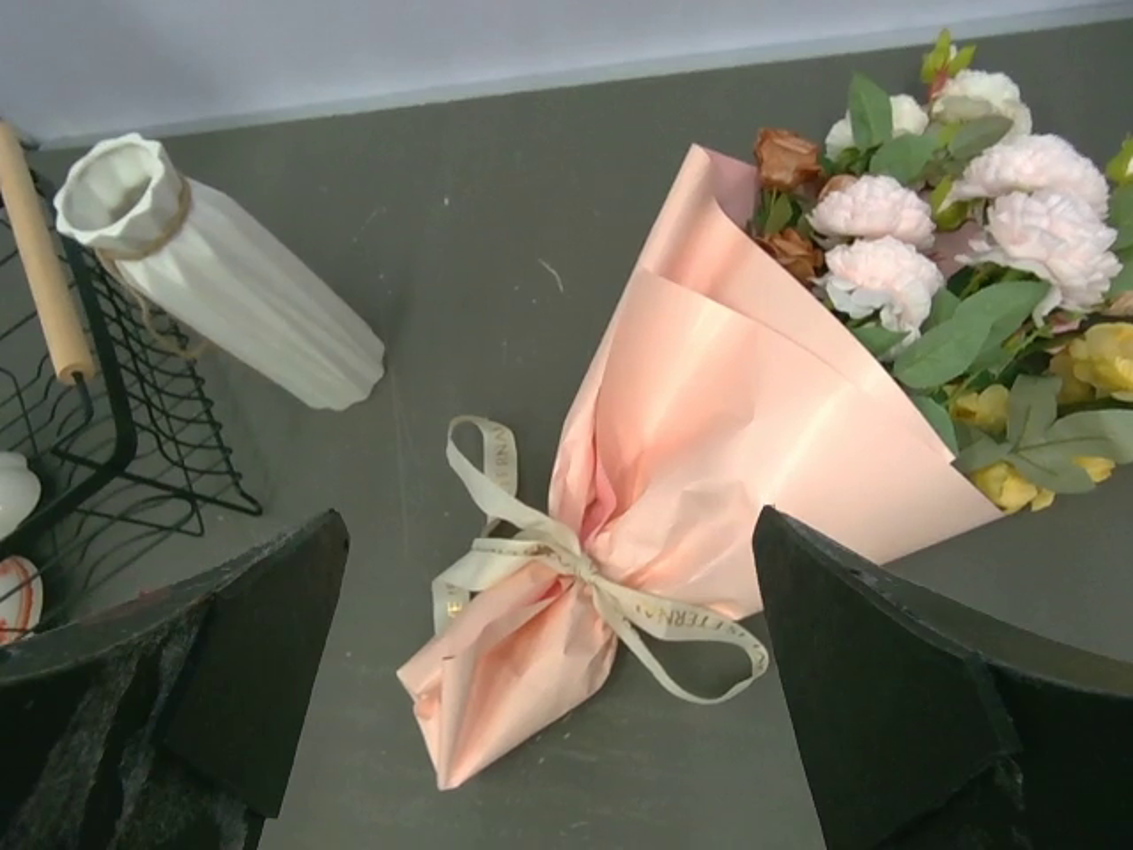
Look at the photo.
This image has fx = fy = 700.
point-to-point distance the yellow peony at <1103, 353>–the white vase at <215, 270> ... 0.509 metres.
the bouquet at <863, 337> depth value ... 0.389 metres.
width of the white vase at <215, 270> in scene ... 0.076 metres.
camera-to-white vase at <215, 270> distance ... 0.404 metres.
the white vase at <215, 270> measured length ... 0.242 metres.
